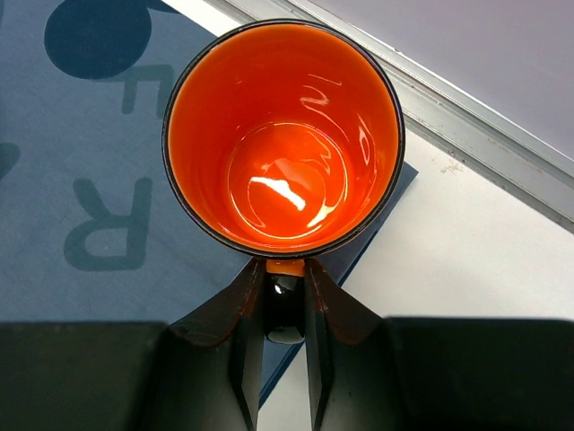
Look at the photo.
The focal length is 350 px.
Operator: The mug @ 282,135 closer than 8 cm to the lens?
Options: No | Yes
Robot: No
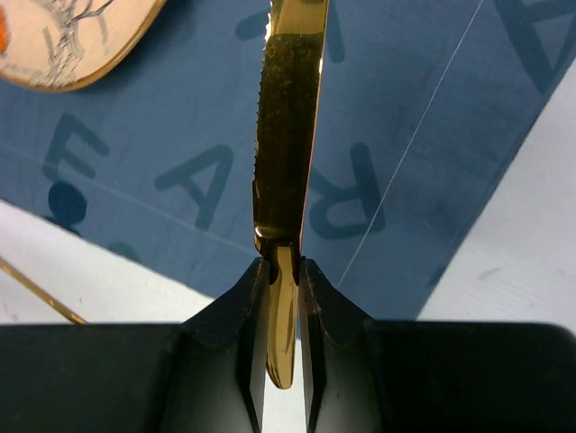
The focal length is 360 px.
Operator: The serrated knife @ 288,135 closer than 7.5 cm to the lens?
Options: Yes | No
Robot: No
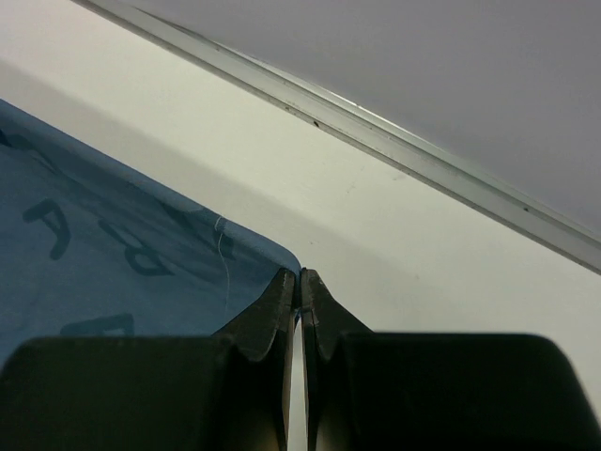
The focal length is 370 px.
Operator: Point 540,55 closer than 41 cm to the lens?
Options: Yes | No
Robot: Yes
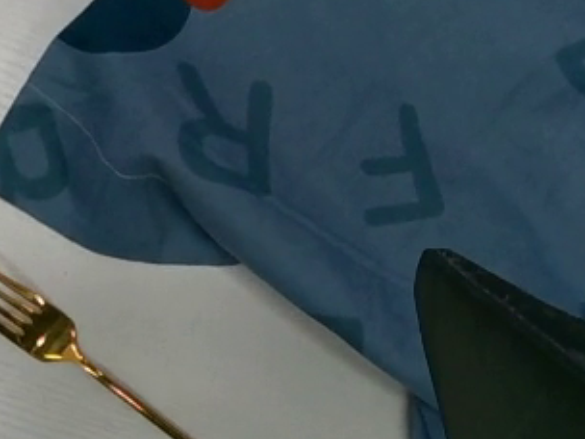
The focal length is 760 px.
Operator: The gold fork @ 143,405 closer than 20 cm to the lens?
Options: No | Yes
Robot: No
